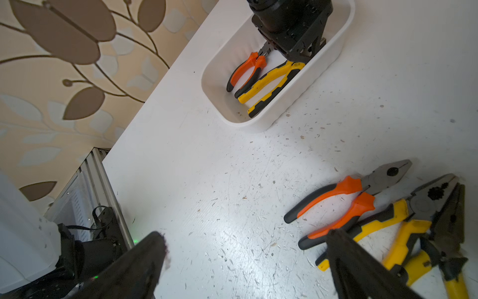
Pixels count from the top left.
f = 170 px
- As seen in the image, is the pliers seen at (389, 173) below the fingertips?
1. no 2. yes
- 1
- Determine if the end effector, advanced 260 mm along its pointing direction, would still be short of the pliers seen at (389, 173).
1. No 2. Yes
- 1
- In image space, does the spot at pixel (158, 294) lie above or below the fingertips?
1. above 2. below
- 2
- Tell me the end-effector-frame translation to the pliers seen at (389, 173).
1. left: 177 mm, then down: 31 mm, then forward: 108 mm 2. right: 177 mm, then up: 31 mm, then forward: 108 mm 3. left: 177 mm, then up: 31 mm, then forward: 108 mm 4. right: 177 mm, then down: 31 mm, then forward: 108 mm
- 4
